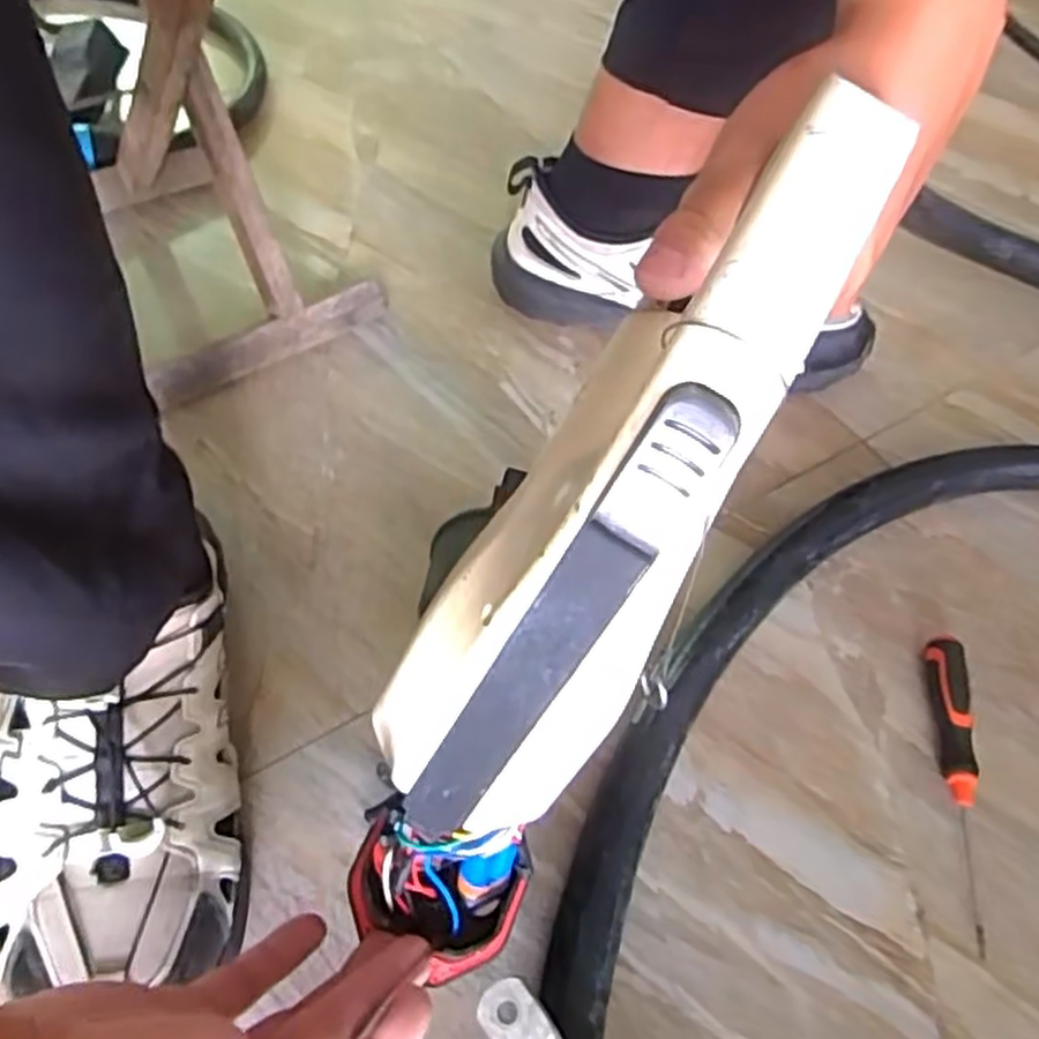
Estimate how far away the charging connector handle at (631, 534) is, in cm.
27.5
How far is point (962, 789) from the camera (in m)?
0.457
